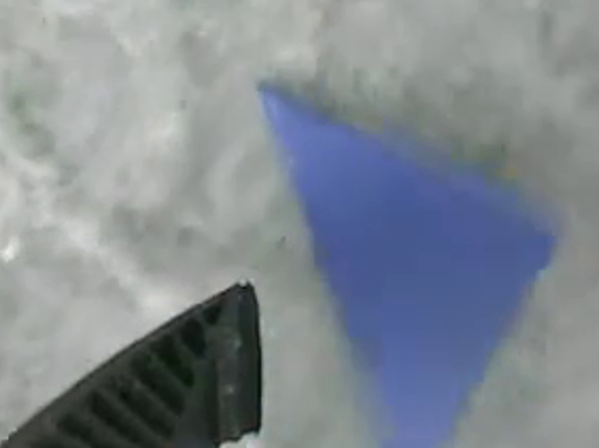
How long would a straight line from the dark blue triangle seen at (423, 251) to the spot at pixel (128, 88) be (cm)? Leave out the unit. 4.8
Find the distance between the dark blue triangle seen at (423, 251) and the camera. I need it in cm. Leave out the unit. 13.8
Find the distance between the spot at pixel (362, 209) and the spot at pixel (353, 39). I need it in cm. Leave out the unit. 2.4
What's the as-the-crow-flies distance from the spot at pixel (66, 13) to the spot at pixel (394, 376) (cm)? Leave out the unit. 7.1
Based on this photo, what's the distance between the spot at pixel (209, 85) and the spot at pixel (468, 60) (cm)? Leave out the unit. 3.8
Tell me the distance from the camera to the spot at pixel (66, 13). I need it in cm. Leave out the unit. 13.3
